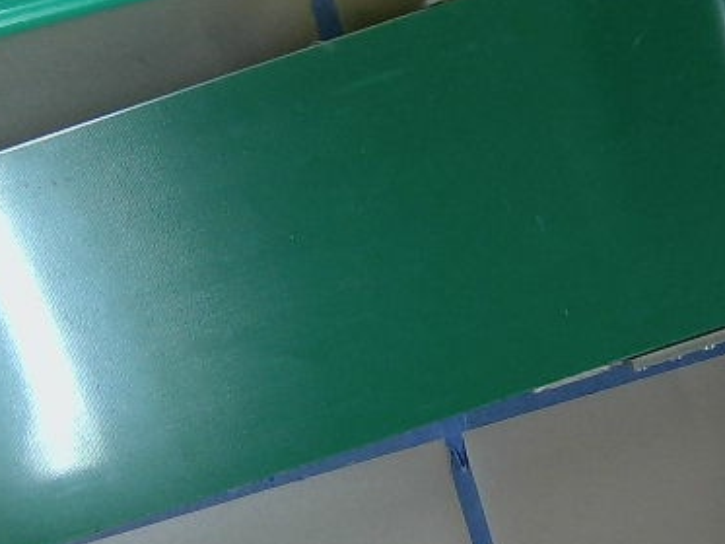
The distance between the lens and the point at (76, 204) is 14 inches.
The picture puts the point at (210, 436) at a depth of 14 inches.
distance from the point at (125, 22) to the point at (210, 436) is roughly 7 inches
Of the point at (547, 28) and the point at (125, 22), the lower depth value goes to the point at (547, 28).
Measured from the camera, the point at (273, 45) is 16 inches away.
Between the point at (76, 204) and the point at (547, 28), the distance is 7 inches.
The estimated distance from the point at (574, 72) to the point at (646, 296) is 4 inches.
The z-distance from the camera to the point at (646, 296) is 13 inches.
